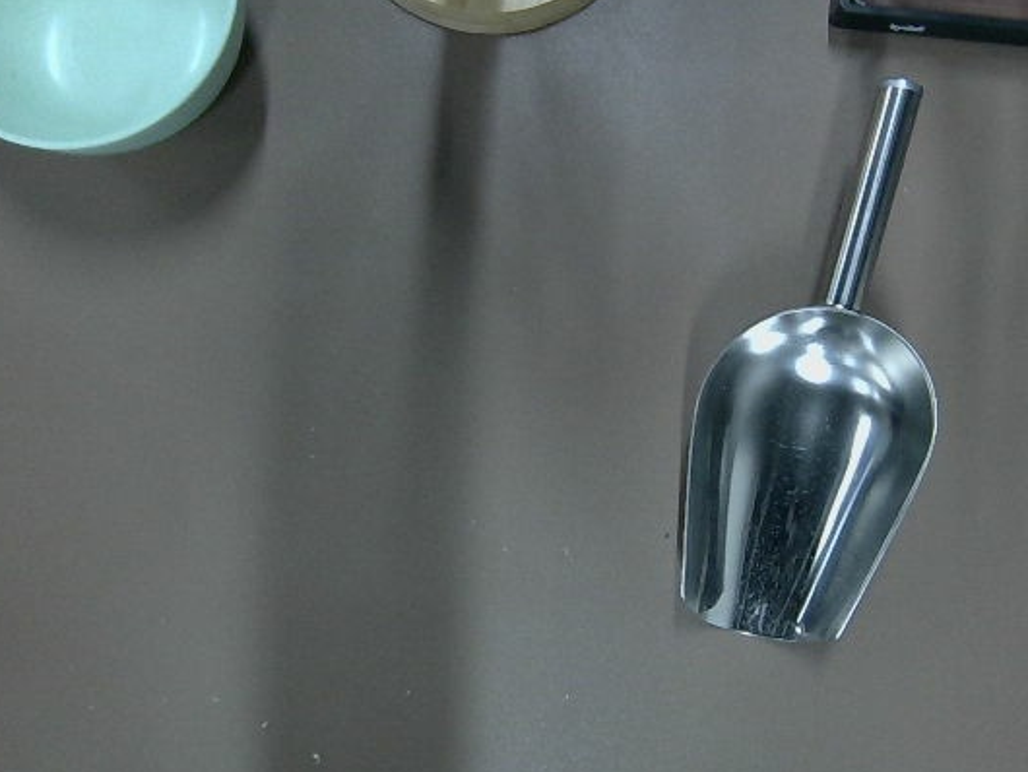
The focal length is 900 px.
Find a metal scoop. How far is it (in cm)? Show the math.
Location: (815, 423)
Edge pixels: (756, 326), (934, 412)
Span in the image = sqrt((934 - 756)**2 + (412 - 326)**2) = 198 px
Actual span ~ 8.0 cm
Depth = focal length * actual span / span in the image = 900 * 8.0 / 198 = 36.4 cm
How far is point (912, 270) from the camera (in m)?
0.41
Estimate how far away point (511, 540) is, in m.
0.40
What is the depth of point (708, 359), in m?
0.41
